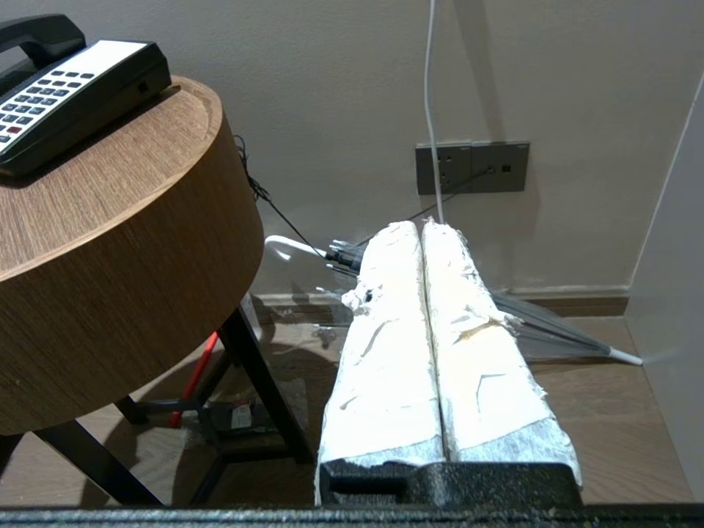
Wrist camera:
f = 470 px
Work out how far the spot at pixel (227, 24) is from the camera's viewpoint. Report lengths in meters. approx. 0.628 m
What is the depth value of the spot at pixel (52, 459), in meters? approx. 0.905 m
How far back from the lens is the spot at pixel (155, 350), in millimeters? approx. 424 mm
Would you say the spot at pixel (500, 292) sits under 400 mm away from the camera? no
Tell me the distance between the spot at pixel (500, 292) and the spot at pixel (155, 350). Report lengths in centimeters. approx. 71.3 cm
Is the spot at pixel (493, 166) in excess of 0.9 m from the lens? no
